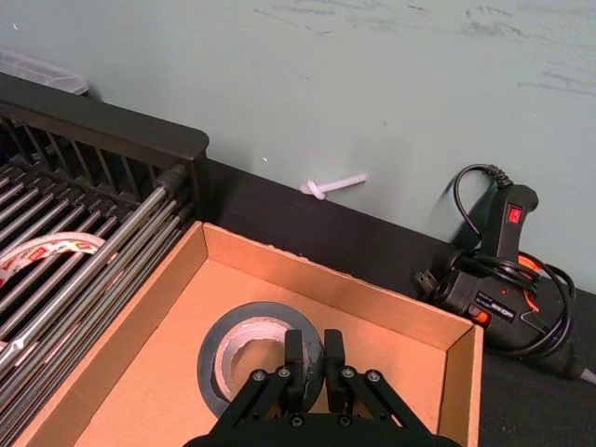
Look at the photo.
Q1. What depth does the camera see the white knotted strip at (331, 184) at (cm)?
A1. about 33.3 centimetres

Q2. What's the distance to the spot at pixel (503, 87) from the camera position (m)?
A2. about 0.229 metres

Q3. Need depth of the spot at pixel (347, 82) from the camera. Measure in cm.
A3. about 26.9 centimetres

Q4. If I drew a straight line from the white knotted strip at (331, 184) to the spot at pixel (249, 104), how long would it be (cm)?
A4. about 10.1 centimetres

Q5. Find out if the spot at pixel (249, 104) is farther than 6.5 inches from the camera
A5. yes

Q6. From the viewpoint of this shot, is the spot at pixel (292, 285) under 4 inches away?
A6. no

